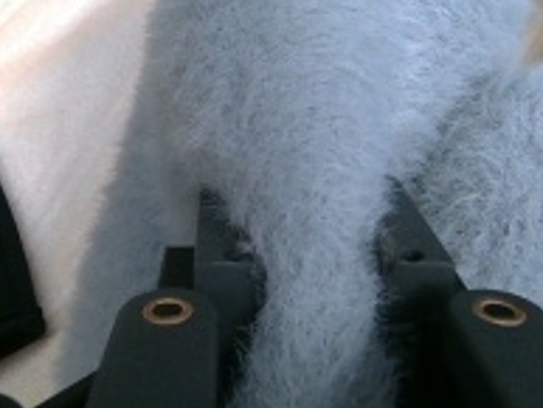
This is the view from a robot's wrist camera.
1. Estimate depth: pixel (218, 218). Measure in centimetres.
It's about 9.4 centimeters away.
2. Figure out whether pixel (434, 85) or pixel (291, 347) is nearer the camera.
It looks like pixel (291, 347) is nearer.
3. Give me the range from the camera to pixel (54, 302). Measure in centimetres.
Estimated at 16.3 centimeters.
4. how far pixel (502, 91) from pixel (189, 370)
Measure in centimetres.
Best guess: 8.6 centimeters.
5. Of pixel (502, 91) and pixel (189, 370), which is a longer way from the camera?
Pixel (502, 91), by depth.
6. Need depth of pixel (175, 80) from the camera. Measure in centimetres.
I'd estimate 9.7 centimeters.
